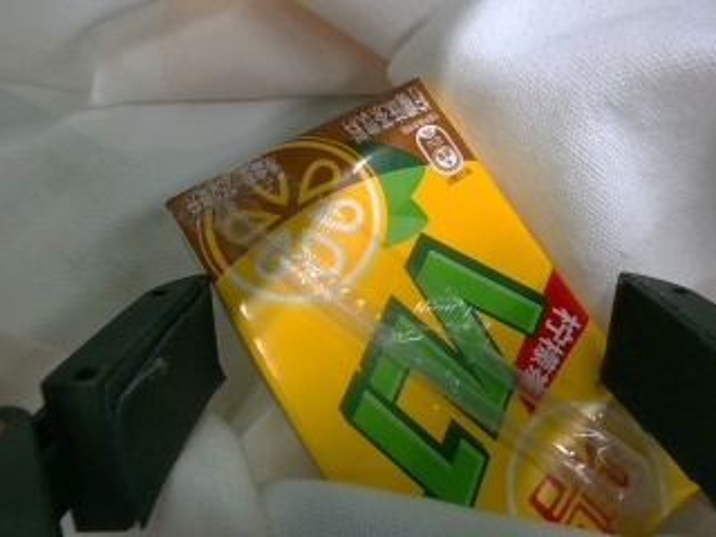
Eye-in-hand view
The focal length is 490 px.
Determine whether the yellow drink carton near column 394, row 325 is positioned at a distance of less than 20 cm from the camera. If something is missing from the image, reply missing.
yes
How far does the wrapped straw near column 428, row 345 lie from the point of view of this shot? A rough figure will do. Answer in a sentence. If something is missing from the image, reply missing.
The depth at the wrapped straw near column 428, row 345 is 10 cm.
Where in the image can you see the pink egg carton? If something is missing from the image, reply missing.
missing
